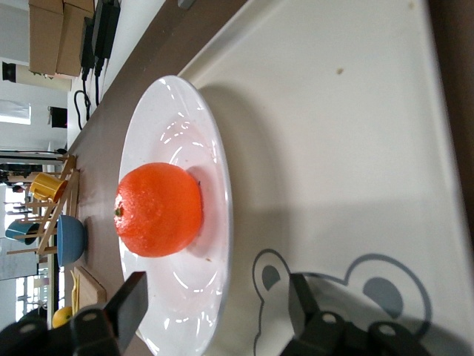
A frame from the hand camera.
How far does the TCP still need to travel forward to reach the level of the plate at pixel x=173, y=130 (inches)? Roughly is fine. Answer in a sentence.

Ignoring sideways offset, the plate at pixel x=173, y=130 is ahead of the fingertips along the gripper's pointing direction by 4 inches.

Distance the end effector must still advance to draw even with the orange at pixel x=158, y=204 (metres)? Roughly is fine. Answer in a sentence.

Looking down the gripper's axis, the fingertips are behind the orange at pixel x=158, y=204 by 0.04 metres.

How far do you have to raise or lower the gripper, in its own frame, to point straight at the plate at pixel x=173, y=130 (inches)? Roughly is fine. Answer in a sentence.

The up/down move of the end effector in its own frame that lines it up with the plate at pixel x=173, y=130 is 4 inches up.

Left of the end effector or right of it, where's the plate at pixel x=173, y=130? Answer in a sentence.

Relative to my fingers, the plate at pixel x=173, y=130 is on my left.

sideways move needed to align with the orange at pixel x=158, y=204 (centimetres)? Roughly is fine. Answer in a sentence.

Taken left-right from the claw, the orange at pixel x=158, y=204 is located 4 centimetres to the left.

